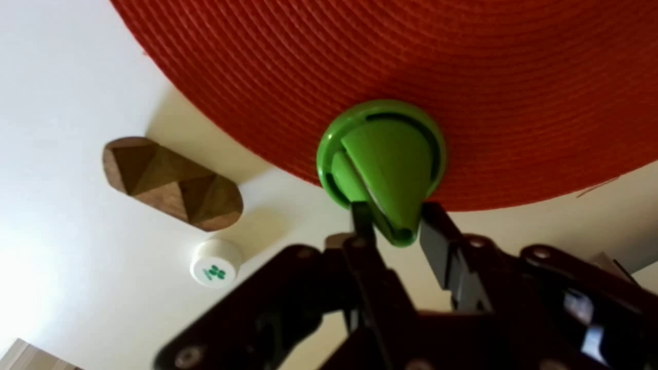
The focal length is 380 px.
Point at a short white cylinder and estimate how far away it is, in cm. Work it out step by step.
Pixel: (214, 259)
Edges: (208, 287), (224, 240)
Apparent size = √((224 − 208)² + (287 − 240)²) = 50 px
True size ≈ 3.3 cm
Distance from the camera = focal length × true size / apparent size = 380 × 3.3 / 50 = 25.1 cm
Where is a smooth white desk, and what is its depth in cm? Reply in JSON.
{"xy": [61, 103], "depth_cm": 19.5}
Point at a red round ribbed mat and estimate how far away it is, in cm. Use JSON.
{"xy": [247, 56], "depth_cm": 18.5}
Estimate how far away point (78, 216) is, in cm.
23.4
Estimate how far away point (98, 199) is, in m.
0.23
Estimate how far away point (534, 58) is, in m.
0.19
